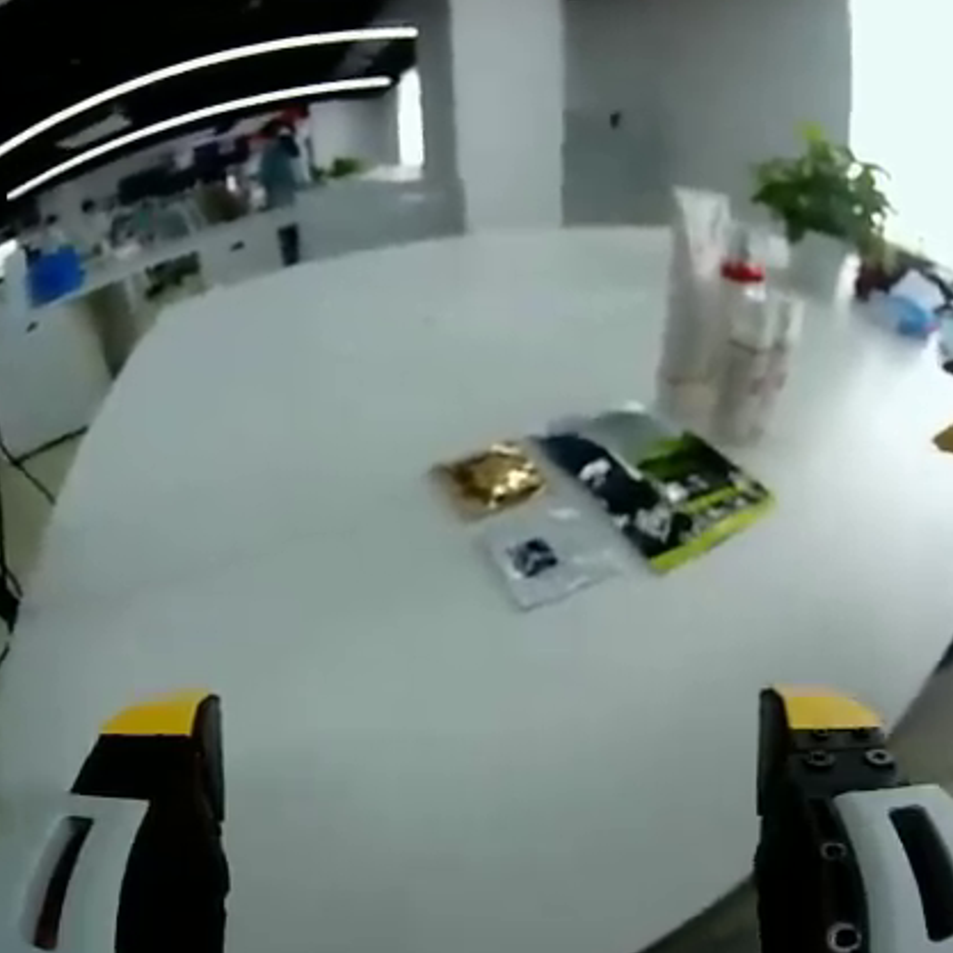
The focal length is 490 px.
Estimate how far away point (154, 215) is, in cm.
238.8
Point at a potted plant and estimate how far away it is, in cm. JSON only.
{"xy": [830, 204], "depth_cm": 64.4}
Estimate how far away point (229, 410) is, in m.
0.432
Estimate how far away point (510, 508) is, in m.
0.305
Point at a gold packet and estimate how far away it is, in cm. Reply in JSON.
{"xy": [490, 478], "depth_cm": 32.8}
